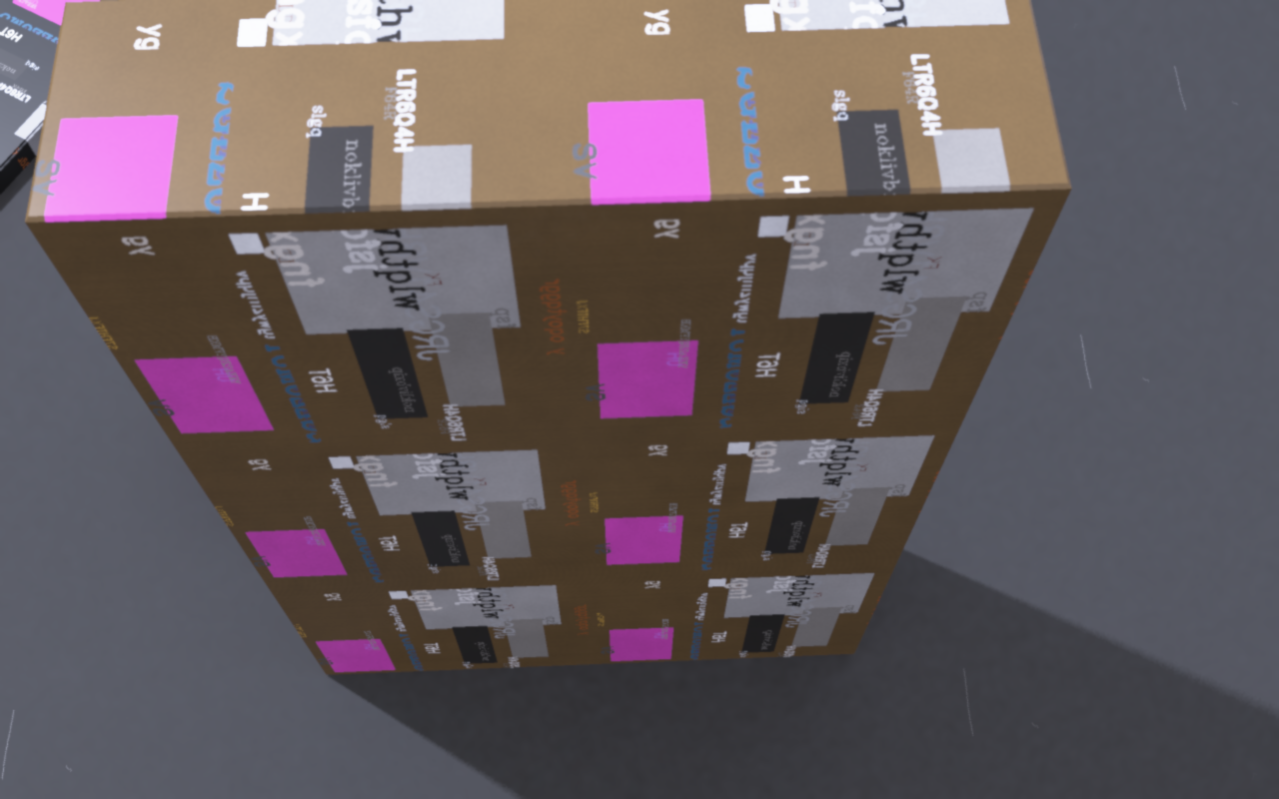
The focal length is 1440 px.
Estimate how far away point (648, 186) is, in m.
0.272
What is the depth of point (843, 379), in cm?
33.9
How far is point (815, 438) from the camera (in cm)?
36.8
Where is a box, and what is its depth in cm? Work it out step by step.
Position in the image: (555, 299)
Edges: (102, 337), (1001, 337)
Size in the image = 1001 − 102 = 899 px
Physical size ≈ 19.7 cm
Depth = focal length × physical size / size in the image = 1440 × 19.7 / 899 = 31.6 cm
